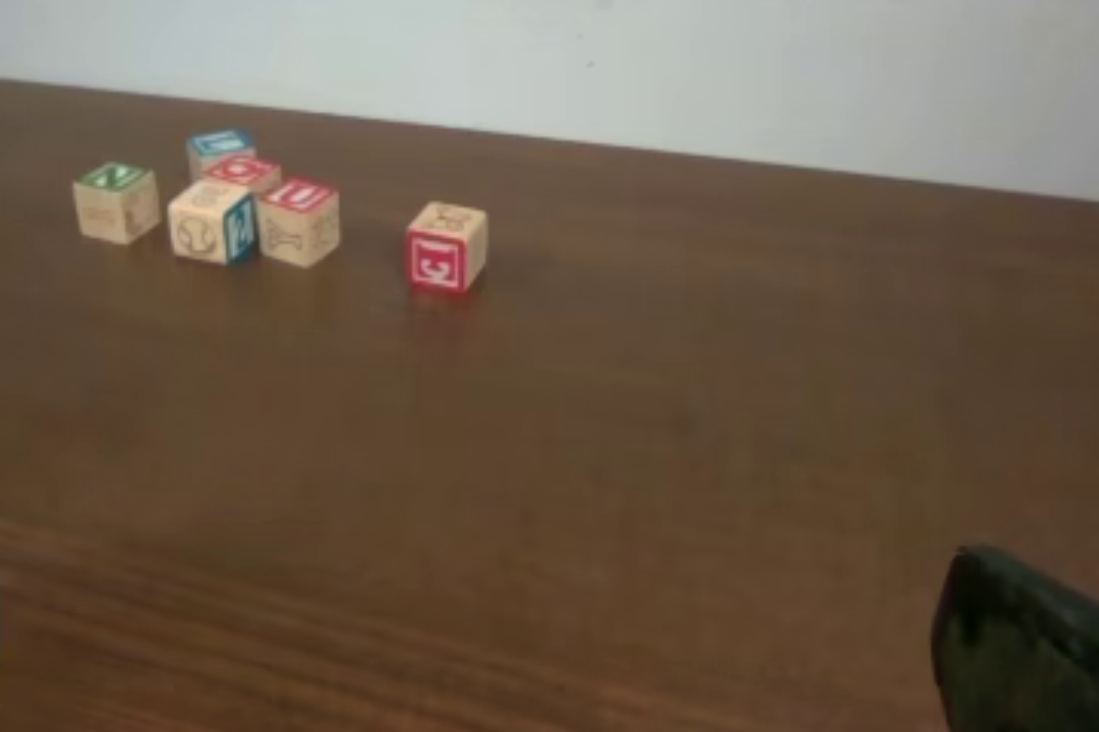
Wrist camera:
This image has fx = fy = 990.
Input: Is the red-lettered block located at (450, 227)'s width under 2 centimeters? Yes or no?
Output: no
